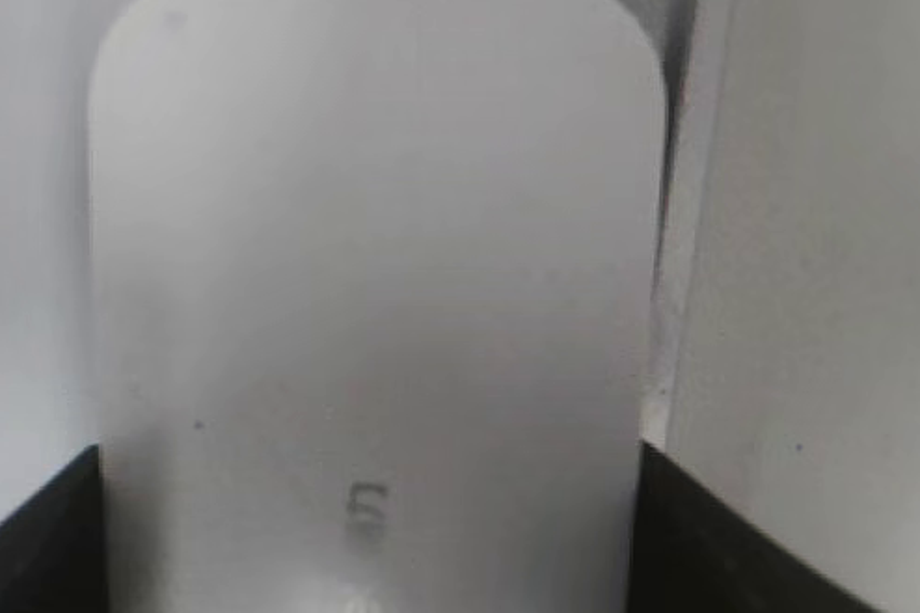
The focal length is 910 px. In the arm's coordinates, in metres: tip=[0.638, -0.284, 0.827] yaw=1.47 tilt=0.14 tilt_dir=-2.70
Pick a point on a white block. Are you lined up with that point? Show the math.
White block: pixel (371, 382)
Spot straight below the gripper: (362, 502)
Gap right in the picture ≈ 0.002 m
Gap up in the picture ≈ 0.024 m
Picture right, in the arm's axes = (cos(yaw), sin(yaw)) = (cos(1.47), sin(1.47)) = (0.101, 0.995)
Picture up, in the arm's axes = (-sin(yaw), cos(yaw)) = (-0.995, 0.101)
Move = gap right × picture right + gap up × picture up = 0.002 × (0.101, 0.995) + 0.024 × (-0.995, 0.101) = (-0.024, 0.004) m
Target = tip + move = (0.638, -0.284) + (-0.024, 0.004) = (0.614, -0.280) m
Distance to move = √((-0.024)² + 0.004²) = 0.024 m
Lined up (within 0.02 m)? 0.024 ≥ 0.02, so no
